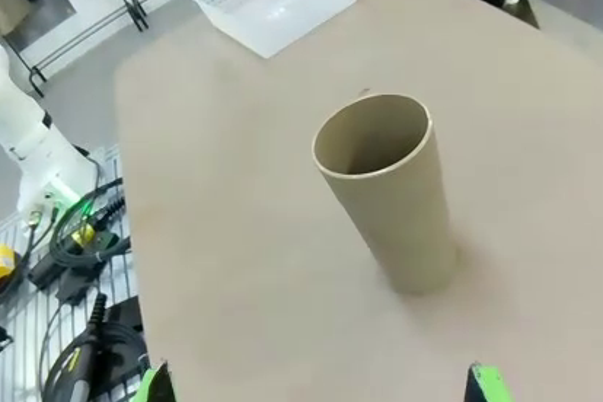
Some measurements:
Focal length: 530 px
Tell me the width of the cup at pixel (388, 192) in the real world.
About 7.2 centimetres.
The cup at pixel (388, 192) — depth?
About 34.2 centimetres.
